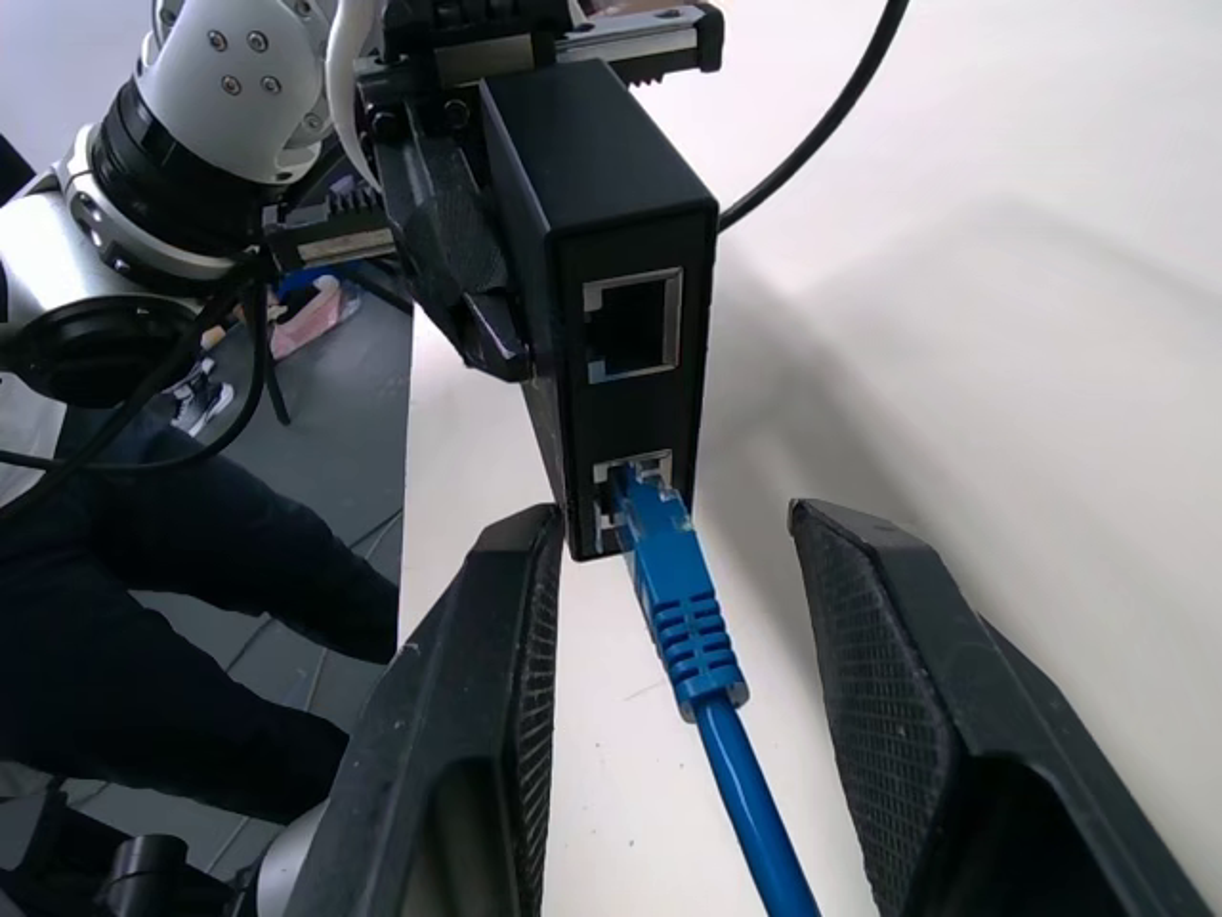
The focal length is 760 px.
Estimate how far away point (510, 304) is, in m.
0.112
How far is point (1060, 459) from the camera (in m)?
0.199
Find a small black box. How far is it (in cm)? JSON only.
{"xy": [608, 287], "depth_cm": 9.2}
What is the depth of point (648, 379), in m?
0.103
